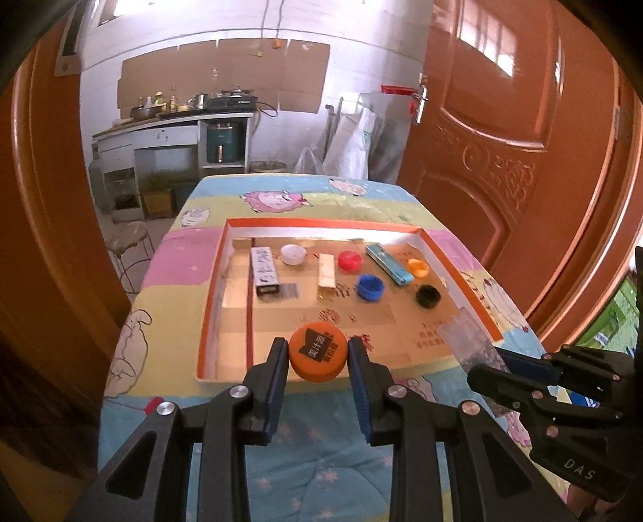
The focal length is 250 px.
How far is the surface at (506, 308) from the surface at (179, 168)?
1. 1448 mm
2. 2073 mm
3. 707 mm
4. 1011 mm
2.
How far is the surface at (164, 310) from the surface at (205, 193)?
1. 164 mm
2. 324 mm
2.
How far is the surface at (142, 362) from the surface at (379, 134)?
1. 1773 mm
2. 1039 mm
1.
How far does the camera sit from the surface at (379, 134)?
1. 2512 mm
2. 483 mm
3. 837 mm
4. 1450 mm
4.
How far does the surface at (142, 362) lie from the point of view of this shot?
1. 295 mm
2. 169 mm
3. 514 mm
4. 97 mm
2.
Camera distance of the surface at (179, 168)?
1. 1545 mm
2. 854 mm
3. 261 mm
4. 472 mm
1.
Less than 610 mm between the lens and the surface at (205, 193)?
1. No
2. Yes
2.
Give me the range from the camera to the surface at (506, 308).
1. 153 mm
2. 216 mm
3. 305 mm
3.
